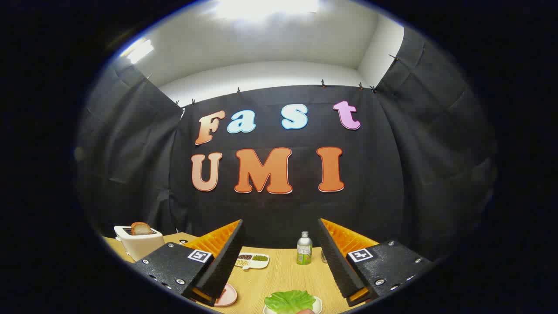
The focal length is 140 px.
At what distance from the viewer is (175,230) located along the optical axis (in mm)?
848

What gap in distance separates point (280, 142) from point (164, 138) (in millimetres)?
1199

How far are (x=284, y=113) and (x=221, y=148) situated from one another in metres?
0.596

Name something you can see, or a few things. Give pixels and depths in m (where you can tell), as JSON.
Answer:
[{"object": "pink plate", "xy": [229, 296]}, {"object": "small bottle", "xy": [304, 248], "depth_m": 0.452}, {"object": "bread slice", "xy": [141, 228]}, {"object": "leafy greens", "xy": [289, 301]}, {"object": "white tray", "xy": [317, 305]}, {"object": "bench", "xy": [284, 274]}]

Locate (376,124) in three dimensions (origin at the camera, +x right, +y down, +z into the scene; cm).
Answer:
(73.7, -34.4, 91.6)

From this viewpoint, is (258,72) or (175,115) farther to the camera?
(258,72)

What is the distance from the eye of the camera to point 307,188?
84.3 cm

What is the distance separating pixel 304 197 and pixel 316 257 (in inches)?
16.23

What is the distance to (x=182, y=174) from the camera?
40.67 inches

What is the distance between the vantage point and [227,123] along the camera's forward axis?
3.748ft

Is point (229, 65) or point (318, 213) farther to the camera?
point (229, 65)

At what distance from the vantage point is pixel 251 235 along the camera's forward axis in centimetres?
78.7

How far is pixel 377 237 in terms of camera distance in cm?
64.4

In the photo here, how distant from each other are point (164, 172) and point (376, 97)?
217.0cm

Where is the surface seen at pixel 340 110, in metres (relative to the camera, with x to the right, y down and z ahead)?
(0.462, -0.480, 1.027)

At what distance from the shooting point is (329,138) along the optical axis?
37.12 inches

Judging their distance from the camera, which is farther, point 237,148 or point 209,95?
point 209,95

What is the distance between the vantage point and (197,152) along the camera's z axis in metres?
1.089
